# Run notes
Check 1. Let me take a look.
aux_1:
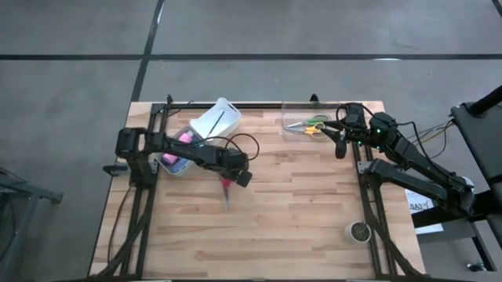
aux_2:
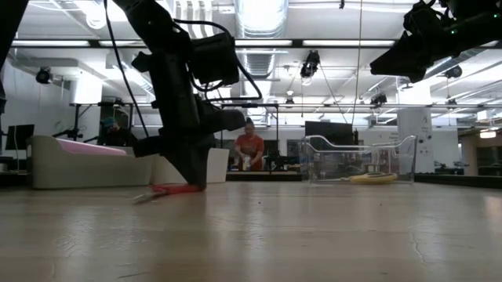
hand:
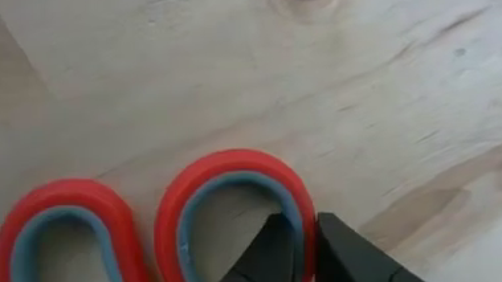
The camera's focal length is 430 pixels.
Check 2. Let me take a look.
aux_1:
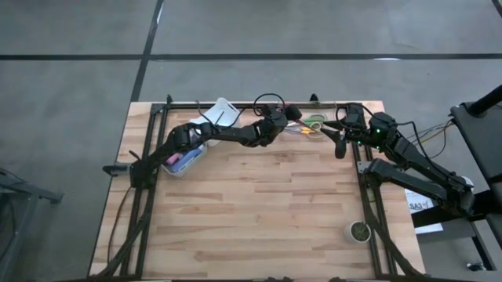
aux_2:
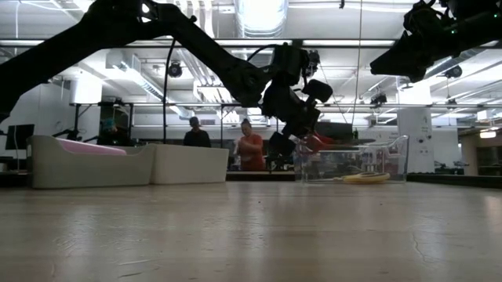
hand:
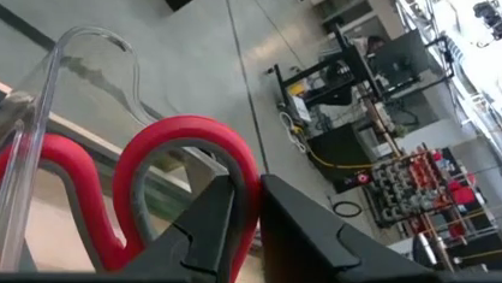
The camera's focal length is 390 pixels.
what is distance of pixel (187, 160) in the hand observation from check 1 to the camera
9.9 centimeters

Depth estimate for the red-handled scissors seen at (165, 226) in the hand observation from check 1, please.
9.4 centimeters

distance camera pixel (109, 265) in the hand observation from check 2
10.0 centimeters

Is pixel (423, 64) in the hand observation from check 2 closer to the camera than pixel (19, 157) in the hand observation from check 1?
nope

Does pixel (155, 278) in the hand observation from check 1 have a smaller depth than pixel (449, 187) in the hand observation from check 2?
yep

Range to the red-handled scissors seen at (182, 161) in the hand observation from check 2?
29.3 centimeters

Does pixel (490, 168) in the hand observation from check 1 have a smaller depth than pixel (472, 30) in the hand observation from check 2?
yep

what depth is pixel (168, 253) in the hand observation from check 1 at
9.4 centimeters

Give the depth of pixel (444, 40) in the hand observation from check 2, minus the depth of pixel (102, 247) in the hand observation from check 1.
458.4 centimeters

